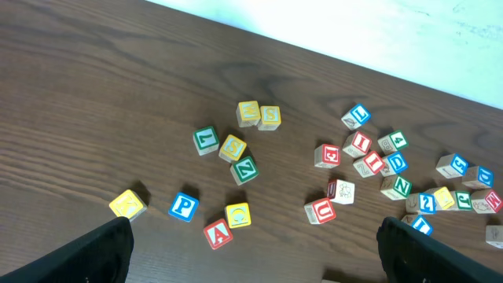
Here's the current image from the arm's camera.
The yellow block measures 29 millimetres across.
